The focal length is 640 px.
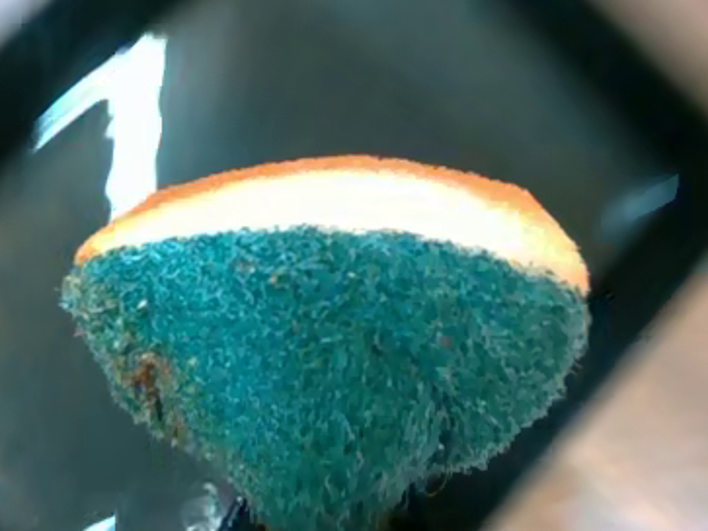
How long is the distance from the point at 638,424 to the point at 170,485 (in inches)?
6.38

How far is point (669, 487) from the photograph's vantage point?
229 millimetres

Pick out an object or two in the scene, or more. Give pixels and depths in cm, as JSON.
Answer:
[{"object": "wet black tray", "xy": [529, 75], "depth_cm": 22.3}, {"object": "sponge", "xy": [334, 348], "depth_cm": 6.5}]

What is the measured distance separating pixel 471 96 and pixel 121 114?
117 mm

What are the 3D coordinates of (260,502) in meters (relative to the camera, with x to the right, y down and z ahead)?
(-0.010, 0.025, 0.068)

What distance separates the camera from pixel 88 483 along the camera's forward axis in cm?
19.8

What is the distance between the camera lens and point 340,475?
6.6 centimetres

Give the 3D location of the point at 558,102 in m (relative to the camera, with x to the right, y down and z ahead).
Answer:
(0.072, -0.058, 0.224)

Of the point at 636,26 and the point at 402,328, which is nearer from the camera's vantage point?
the point at 402,328

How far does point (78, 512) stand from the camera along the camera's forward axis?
0.646 ft

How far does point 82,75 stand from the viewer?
0.657ft

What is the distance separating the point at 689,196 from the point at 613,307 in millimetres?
50

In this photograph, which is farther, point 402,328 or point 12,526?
point 12,526

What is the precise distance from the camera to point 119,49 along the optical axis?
20.2 cm

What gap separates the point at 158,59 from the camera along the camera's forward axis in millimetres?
204

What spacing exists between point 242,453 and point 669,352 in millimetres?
206

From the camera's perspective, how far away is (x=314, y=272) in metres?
0.06

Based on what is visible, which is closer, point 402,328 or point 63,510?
point 402,328
